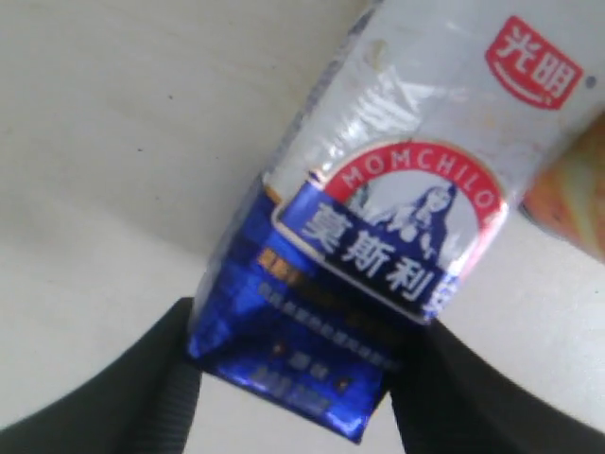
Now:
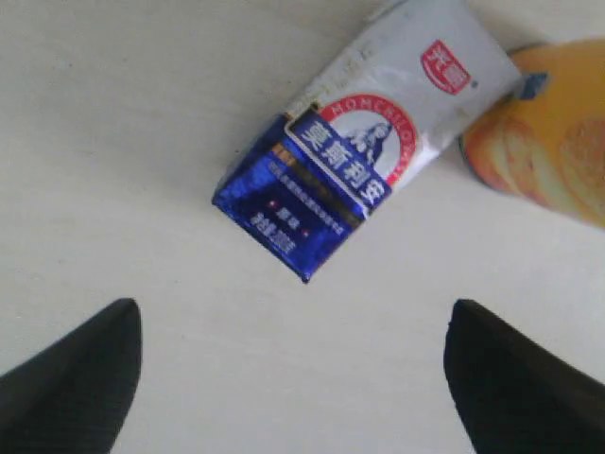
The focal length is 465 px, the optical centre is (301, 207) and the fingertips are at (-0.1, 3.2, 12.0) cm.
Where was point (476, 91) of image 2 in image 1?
[595, 93]
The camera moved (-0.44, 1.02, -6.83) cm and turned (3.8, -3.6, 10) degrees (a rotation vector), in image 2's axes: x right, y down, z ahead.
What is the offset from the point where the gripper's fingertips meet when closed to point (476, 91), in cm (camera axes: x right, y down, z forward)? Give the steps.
Match in image 1: (595, 93)
Lens distortion: small
With the camera's turn undone = (595, 93) rotated by (-3.8, 3.6, -10) degrees = (609, 68)
Parallax in x = 609 − 476 = 133 px
Pixels from centre = 609 − 301 = 308 px
Depth = (focal length × move right − pixels from centre × move ahead) / parallax = (465 × (-0.44) − 308 × (-6.83)) / 133 = (-204.6 − (-2103.64)) / 133 = 1899.04 / 133 = 14.3 cm
Right of the camera = (x − centre x) × depth / focal length = (476 − 301) × 14.3 / 465 = 5.4 cm
Down from the camera = (y − centre y) × depth / focal length = (91 − 207) × 14.3 / 465 = -3.6 cm
From the fingertips = (right, down, depth) − fingertips = (5.4, -3.6, 14.3) − (-0.1, 3.2, 12.0) = (5.5, -6.8, 2.3) cm
Between the fingers? no
